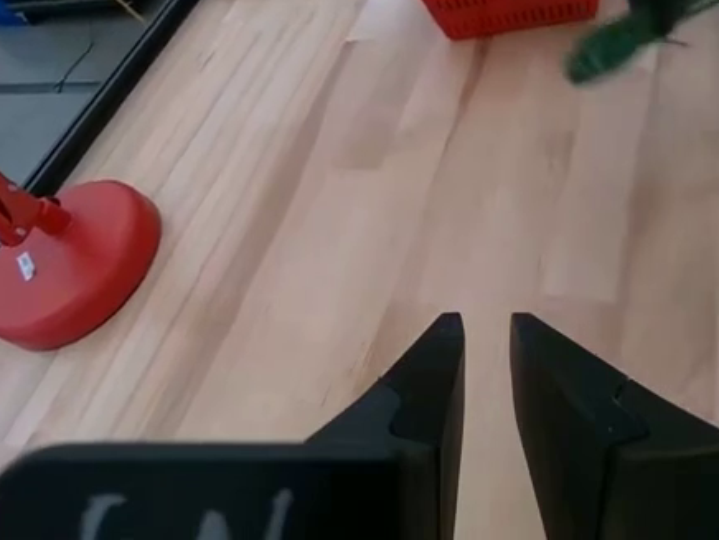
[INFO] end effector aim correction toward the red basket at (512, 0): right 4.4 cm; up 9.5 cm
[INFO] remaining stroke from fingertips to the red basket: 36.0 cm
